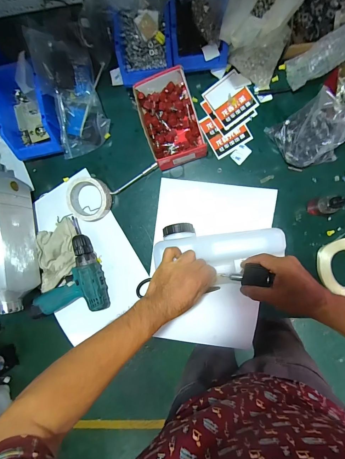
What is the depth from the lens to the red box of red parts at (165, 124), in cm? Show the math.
Opposite edges: (154, 74), (183, 164)
True size parallel to the image plane ~ 20.8 cm
Apparent size = sqrt((183 - 154)**2 + (164 - 74)**2) = 95 px
Focal length ~ 250 px
Distance from the camera = focal length * true size / apparent size = 250 * 20.8 / 95 = 54.7 cm
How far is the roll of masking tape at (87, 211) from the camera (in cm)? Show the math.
Opposite edges: (66, 199), (112, 199)
True size parallel to the image plane ~ 11.0 cm
Apparent size = 112 - 66 = 46 px
Distance from the camera = focal length * true size / apparent size = 250 * 11.0 / 46 = 59.8 cm
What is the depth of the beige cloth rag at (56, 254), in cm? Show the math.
Opposite edges: (70, 216), (42, 292)
True size parallel to the image plane ~ 20.0 cm
Apparent size = sqrt((70 - 42)**2 + (292 - 216)**2) = 81 px
Distance from the camera = focal length * true size / apparent size = 250 * 20.0 / 81 = 61.7 cm
